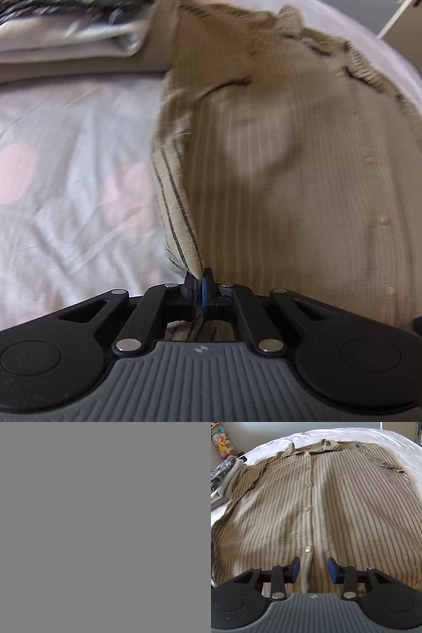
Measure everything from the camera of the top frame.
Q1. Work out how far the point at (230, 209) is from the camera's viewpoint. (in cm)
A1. It's roughly 24.0 cm from the lens.

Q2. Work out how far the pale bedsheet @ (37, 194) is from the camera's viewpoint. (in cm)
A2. It's roughly 20.1 cm from the lens.

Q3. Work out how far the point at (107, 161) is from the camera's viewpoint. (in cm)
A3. It's roughly 23.0 cm from the lens.

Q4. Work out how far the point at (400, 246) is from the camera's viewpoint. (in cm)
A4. It's roughly 28.3 cm from the lens.

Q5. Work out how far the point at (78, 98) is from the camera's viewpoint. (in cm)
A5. It's roughly 24.4 cm from the lens.

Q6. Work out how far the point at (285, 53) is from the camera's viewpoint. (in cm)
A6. It's roughly 35.5 cm from the lens.

